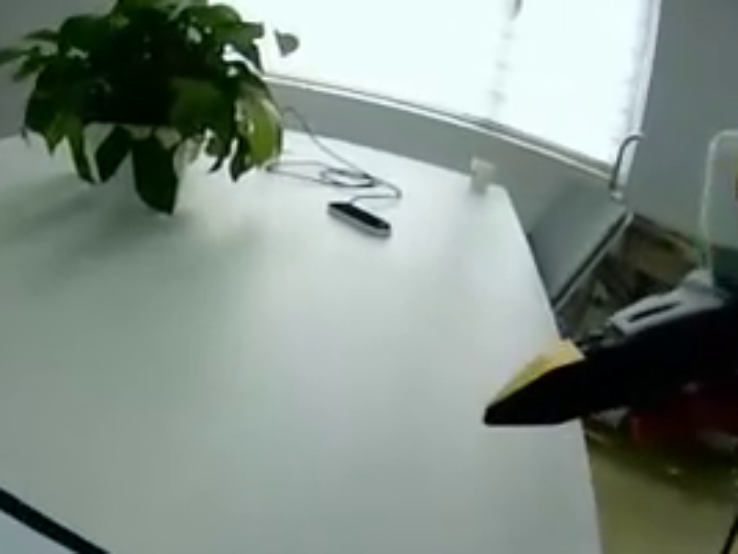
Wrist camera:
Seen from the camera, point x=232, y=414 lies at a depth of 0.38 meters.
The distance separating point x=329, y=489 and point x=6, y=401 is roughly 0.22 meters.
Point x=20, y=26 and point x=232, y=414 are 2.66 meters apart.
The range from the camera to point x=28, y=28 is 2.21 meters.
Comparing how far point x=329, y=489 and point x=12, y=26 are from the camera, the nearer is point x=329, y=489.
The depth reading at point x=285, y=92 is 2.27 meters.
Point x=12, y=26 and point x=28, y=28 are 0.10 meters apart.
